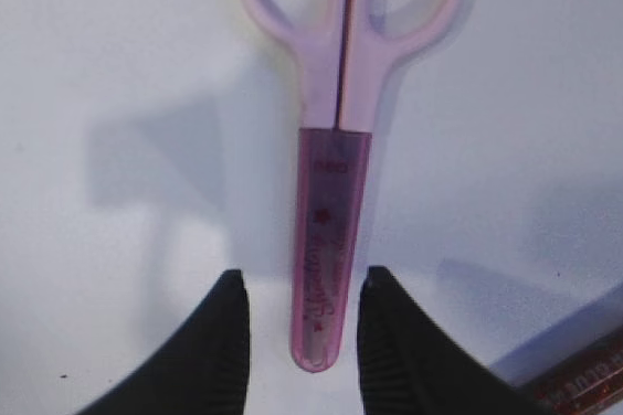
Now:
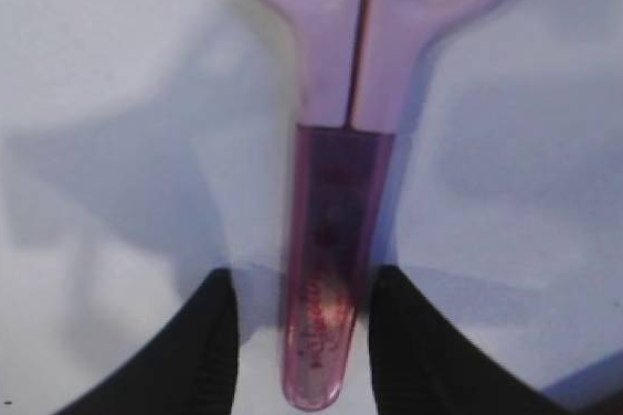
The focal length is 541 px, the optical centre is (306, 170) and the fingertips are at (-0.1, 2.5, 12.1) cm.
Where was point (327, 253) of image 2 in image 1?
[324, 228]
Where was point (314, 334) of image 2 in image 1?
[315, 300]
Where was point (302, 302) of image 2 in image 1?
[305, 271]
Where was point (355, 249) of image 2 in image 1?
[345, 226]
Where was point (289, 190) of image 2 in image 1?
[294, 183]
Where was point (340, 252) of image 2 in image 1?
[334, 227]
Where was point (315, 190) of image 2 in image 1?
[314, 178]
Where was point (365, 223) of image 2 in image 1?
[352, 205]
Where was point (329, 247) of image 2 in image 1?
[326, 224]
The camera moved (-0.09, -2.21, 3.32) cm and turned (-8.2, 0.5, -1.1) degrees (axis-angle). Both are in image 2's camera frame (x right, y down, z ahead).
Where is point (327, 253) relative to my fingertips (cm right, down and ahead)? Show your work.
In image 1: (324, 228)
Lens distortion: small
With the camera's turn undone = (324, 228) rotated by (8.2, -0.5, 1.1) degrees = (319, 151)
Shift in y = 151 − 253 = -102 px
Pixels from centre = 151 − 170 = -19 px
Depth = (focal length × move down − pixels from centre × move ahead) / shift = (541 × (-2.21) − (-19) × 3.32) / (-102) = (-1195.61 − (-63.08)) / (-102) = -1132.53 / (-102) = 11.1 cm
Right of the camera = (x − centre x) × depth / focal length = (327 − 306) × 11.1 / 541 = 0.4 cm
Down from the camera = (y − centre y) × depth / focal length = (253 − 170) × 11.1 / 541 = 1.7 cm
Offset = (right, down, depth) − fingertips = (0.4, 1.7, 11.1) − (-0.1, 2.5, 12.1) = (0.5, -0.8, -1.0) cm
Between the fingers? maybe
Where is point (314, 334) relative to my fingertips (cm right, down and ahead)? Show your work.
In image 1: (315, 300)
Lens distortion: small
With the camera's turn undone = (315, 300) rotated by (8.2, -0.5, 1.1) degrees = (308, 220)
Shift in y = 220 − 334 = -114 px
Pixels from centre = 220 − 170 = 50 px
Depth = (focal length × move down − pixels from centre × move ahead) / shift = (541 × (-2.21) − 50 × 3.32) / (-114) = (-1195.61 − 166) / (-114) = -1361.61 / (-114) = 11.9 cm
Right of the camera = (x − centre x) × depth / focal length = (314 − 306) × 11.9 / 541 = 0.2 cm
Down from the camera = (y − centre y) × depth / focal length = (334 − 170) × 11.9 / 541 = 3.6 cm
Offset = (right, down, depth) − fingertips = (0.2, 3.6, 11.9) − (-0.1, 2.5, 12.1) = (0.3, 1.1, -0.2) cm
Between the fingers? yes
